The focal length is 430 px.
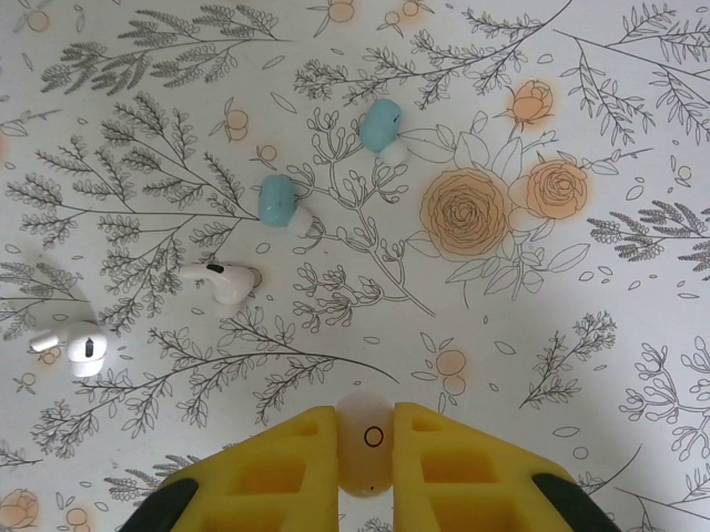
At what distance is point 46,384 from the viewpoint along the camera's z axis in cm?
18.9

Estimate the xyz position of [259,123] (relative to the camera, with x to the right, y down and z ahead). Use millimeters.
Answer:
(-43, -62, 189)

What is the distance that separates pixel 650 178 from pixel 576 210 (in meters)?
0.036

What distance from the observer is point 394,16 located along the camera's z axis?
0.620 ft

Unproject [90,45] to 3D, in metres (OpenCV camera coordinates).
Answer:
(-0.119, -0.098, 0.190)

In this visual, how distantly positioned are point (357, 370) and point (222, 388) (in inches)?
2.35

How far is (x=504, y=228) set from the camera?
0.188 m

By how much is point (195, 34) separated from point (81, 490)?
0.681 feet

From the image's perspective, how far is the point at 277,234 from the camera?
18.9cm

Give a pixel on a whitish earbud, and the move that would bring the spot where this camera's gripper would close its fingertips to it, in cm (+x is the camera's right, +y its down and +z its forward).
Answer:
(363, 467), offset (0.0, 0.4, -0.9)

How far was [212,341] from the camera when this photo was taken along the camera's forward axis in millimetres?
189

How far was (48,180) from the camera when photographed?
190mm

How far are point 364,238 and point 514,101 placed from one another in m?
0.089

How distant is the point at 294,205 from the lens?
0.606ft

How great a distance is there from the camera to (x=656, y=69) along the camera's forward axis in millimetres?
188
